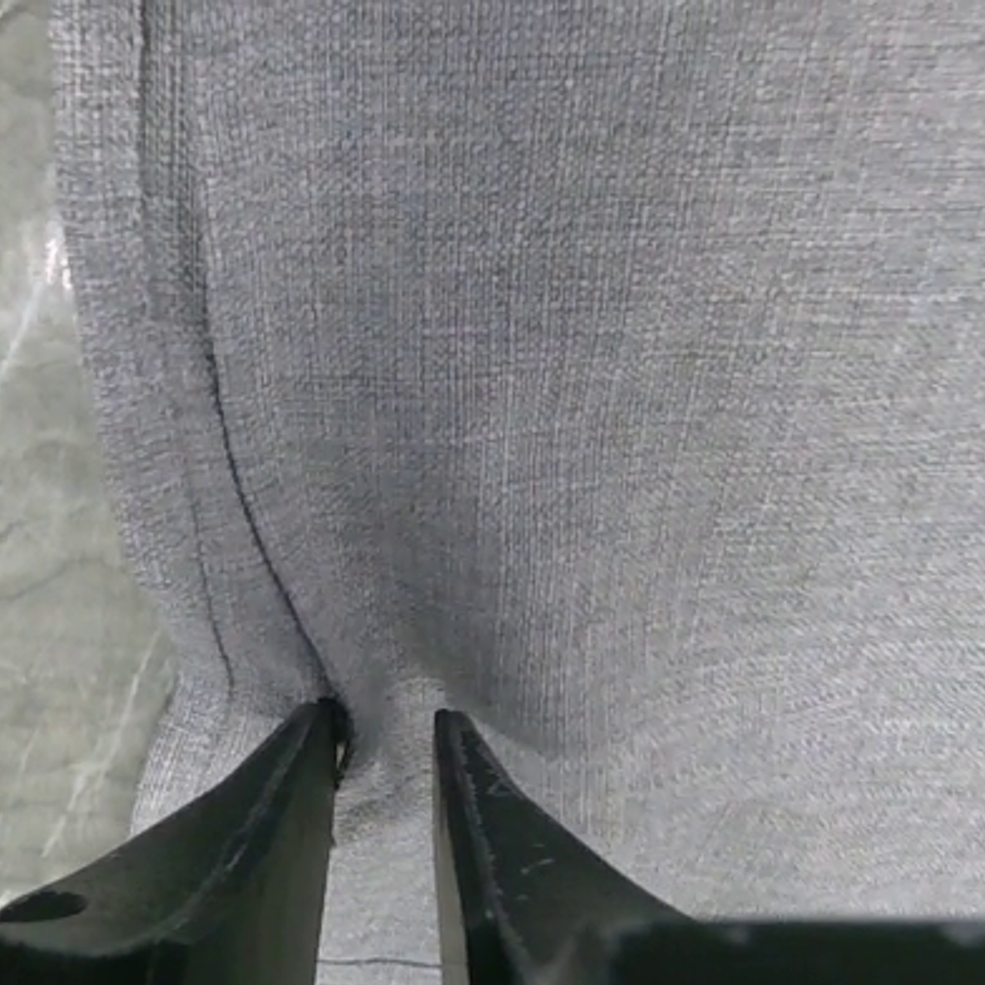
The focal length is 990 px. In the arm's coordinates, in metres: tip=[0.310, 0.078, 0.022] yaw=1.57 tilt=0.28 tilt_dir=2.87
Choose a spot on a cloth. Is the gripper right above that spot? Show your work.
Cloth: pixel (694, 390)
Going straight down, the gripper lands at: (379, 666)
Offset right in the picture ≈ 0.044 m
Offset up in the picture ≈ 0.048 m
Picture right, in the arm's axes = (cos(yaw), sin(yaw)) = (cos(1.57), sin(1.57)) = (0.001, 1.000)
Picture up, in the arm's axes = (-sin(yaw), cos(yaw)) = (-1.000, 0.001)
Move = offset right × picture right + offset up × picture up = 0.044 × (0.001, 1.000) + 0.048 × (-1.000, 0.001) = (-0.048, 0.044) m
Target = tip + move = (0.310, 0.078) + (-0.048, 0.044) = (0.262, 0.122) m
Distance to move = √((-0.048)² + 0.044²) = 0.065 m
Lined up (within 0.02 m)? 0.065 ≥ 0.02, so no
